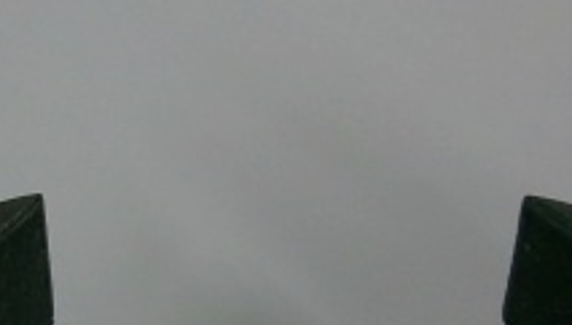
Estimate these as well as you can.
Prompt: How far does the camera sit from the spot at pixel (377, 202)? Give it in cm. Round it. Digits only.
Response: 17

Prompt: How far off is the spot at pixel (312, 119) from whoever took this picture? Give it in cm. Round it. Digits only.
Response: 18

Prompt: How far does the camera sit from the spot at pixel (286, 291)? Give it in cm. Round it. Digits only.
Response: 15

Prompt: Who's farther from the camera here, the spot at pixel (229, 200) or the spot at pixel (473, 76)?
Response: spot at pixel (473, 76)

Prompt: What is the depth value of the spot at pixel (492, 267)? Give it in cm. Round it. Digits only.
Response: 16

